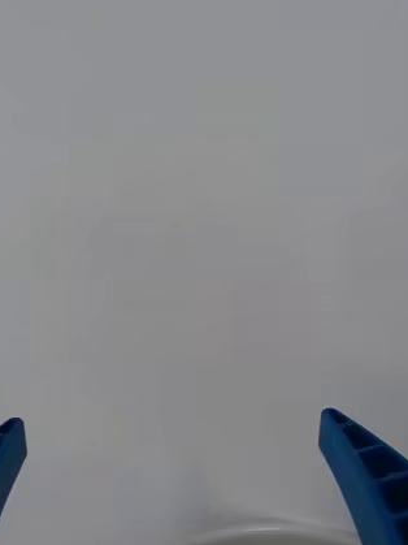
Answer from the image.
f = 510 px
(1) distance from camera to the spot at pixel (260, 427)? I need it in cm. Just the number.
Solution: 27.1
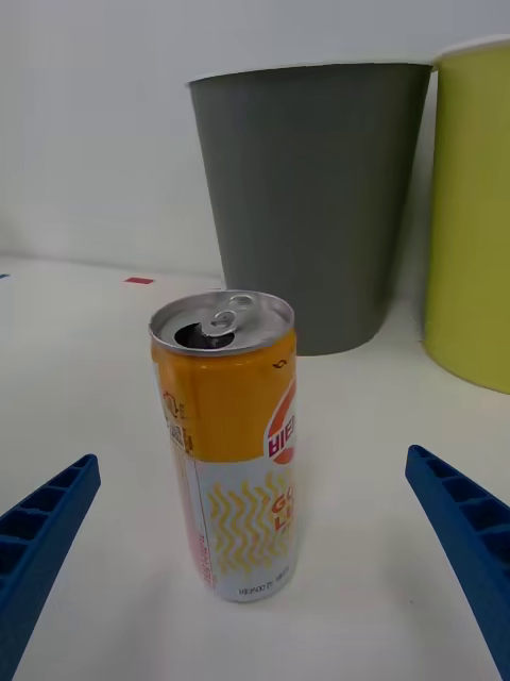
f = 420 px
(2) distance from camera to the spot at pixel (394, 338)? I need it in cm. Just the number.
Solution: 41.1
